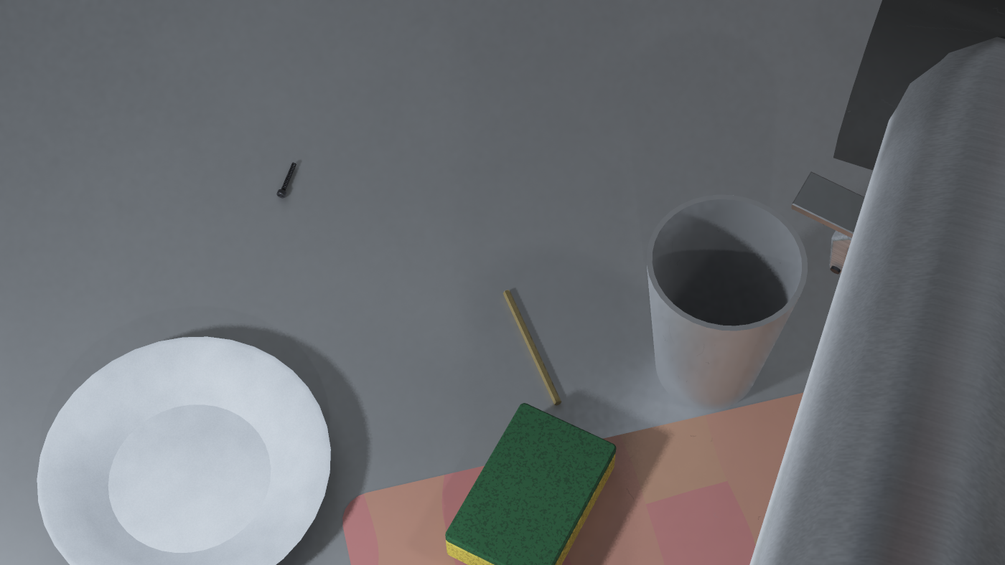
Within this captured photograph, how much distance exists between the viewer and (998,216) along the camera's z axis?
0.432 m

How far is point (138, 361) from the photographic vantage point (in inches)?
37.43

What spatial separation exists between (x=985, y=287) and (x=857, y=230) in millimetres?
61

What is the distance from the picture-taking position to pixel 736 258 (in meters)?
0.926

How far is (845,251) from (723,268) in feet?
0.724

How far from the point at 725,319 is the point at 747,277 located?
0.151 feet

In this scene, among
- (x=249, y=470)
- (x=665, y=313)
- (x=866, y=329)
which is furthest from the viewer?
(x=249, y=470)

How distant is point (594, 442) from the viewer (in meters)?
0.912

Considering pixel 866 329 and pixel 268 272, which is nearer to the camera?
pixel 866 329

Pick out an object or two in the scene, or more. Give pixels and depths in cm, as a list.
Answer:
- sponge (531,493): 89.6 cm
- plate (184,459): 93.5 cm

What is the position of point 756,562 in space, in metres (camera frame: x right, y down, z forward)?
(0.056, 0.062, 0.368)

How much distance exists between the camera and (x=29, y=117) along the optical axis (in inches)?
41.94

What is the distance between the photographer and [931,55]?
1.653 ft

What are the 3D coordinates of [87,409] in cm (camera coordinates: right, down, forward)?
(-23.4, 7.2, 93.7)

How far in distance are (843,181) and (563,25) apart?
213mm

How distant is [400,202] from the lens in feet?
3.373

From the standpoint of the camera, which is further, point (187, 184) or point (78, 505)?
point (187, 184)

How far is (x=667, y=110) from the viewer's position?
106.3 cm
